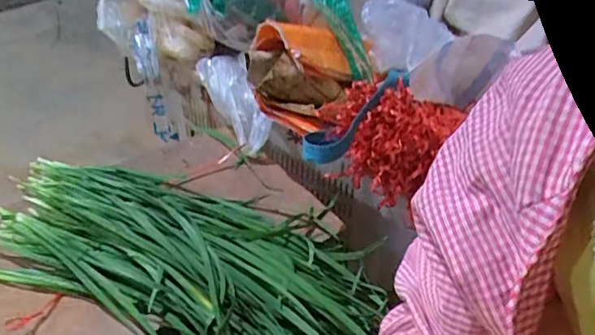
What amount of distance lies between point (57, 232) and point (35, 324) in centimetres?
11.3

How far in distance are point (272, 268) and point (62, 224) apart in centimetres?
26.2

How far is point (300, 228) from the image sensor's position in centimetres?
72.5

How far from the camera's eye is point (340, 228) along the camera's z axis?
759 millimetres

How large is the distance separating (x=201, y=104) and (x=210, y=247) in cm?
43.1

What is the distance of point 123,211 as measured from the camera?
662mm

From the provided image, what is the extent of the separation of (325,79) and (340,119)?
77mm

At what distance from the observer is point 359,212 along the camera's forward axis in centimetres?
89.3

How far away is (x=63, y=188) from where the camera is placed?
0.671m

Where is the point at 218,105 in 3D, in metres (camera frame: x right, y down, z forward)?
(-0.127, -0.100, 0.866)

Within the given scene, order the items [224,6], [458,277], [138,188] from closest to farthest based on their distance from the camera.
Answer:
[458,277] < [138,188] < [224,6]

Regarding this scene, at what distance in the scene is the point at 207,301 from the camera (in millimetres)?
620

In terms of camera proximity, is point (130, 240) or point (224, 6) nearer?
point (130, 240)

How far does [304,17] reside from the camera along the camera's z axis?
0.816 m

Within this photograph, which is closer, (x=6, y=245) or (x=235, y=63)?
(x=6, y=245)

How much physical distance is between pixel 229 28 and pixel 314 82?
7.61 inches

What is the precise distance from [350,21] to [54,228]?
487 millimetres

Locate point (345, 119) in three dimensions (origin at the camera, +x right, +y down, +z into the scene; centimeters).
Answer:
(6.1, -6.0, 67.8)

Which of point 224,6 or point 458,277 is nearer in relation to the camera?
point 458,277

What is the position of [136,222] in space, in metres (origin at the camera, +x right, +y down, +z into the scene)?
(-0.195, 0.067, 0.655)

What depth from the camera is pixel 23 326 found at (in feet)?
1.923

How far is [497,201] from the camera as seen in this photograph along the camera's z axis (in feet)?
0.914

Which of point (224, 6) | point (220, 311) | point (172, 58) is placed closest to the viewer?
point (220, 311)
